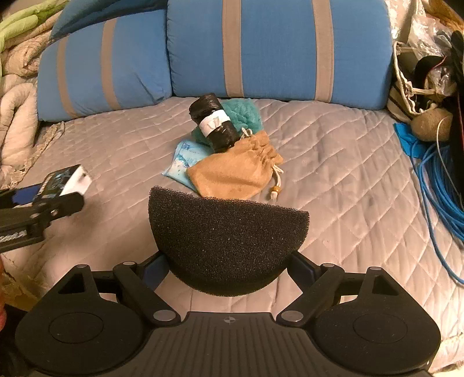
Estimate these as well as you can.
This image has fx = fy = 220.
How wide is the tan pouch from the gripper's point of view? No need to be exact.

approximately 3 in

Is the black foam sponge nearer the camera than the grey quilt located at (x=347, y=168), or is it the reverse?

the black foam sponge

Before I go further, how long is the tan pouch? No need to be exact.

approximately 5 in

what is distance of the tan pouch to the camera
No need to be exact.

approximately 12 in

